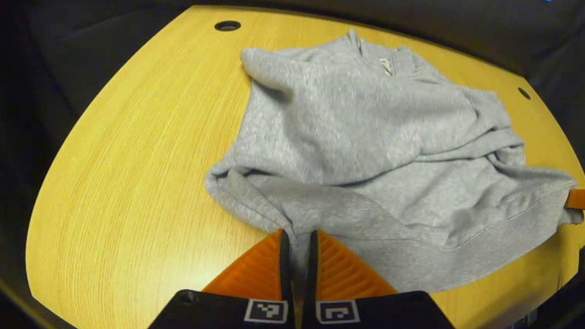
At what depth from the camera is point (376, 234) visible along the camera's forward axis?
0.608ft

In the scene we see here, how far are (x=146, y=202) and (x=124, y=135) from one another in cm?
10.4

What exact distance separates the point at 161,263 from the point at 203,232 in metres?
0.056

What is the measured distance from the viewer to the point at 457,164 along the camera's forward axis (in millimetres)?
262

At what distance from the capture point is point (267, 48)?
1.250ft

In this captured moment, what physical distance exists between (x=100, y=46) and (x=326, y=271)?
2.138 ft

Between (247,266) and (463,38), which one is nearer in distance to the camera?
(247,266)

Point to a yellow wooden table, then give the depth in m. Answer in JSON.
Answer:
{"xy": [132, 189], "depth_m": 0.219}

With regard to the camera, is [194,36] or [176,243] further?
[194,36]

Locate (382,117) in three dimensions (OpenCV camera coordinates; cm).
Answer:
(9.7, -5.6, 24.8)

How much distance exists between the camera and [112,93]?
0.279 meters

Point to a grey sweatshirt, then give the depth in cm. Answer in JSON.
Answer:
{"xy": [364, 159], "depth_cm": 22.8}

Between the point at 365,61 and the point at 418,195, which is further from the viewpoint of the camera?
the point at 365,61

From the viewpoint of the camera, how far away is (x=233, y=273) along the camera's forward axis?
106mm

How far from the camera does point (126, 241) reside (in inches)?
7.50

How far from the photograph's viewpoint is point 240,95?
1.002ft

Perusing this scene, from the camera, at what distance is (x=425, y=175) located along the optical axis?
0.251 metres

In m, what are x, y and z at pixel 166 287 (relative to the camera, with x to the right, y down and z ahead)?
(-0.113, 0.131, 0.177)

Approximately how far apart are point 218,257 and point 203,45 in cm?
37.1
